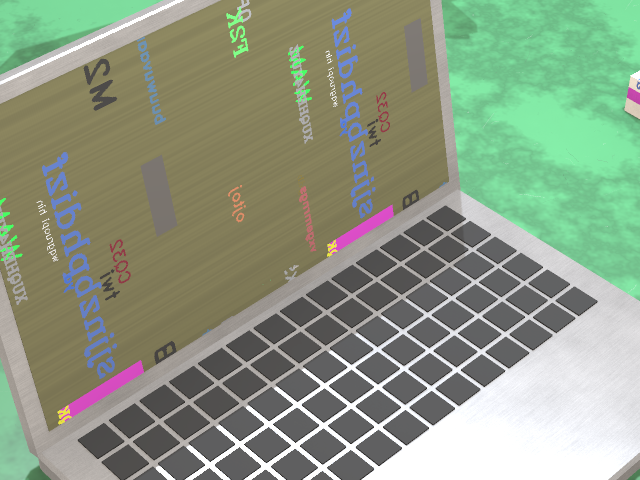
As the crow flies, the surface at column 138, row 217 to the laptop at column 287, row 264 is 10.9 cm.
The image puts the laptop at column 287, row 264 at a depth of 77.7 cm.
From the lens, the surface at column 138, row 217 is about 69.6 cm away.
